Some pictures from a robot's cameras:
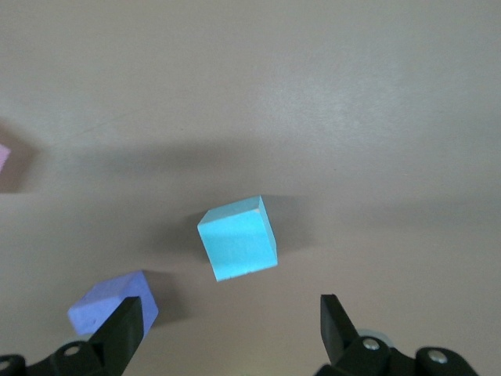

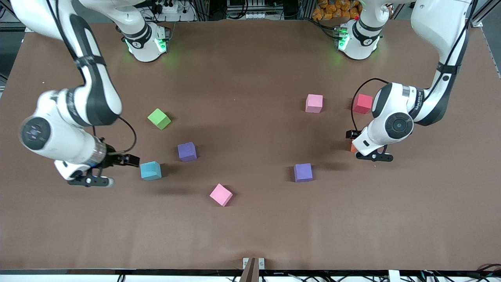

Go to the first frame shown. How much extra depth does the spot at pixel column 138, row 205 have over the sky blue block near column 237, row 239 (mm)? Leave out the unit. 59
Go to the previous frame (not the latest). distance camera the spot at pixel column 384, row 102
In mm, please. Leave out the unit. 312
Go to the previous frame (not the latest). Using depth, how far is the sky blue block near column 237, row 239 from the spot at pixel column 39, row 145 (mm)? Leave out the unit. 251
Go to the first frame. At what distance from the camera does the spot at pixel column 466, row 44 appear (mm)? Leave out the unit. 299
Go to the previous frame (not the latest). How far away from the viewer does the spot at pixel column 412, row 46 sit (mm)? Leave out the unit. 301
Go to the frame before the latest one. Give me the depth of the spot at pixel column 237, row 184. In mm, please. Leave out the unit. 335
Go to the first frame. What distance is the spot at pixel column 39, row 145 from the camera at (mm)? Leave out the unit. 338
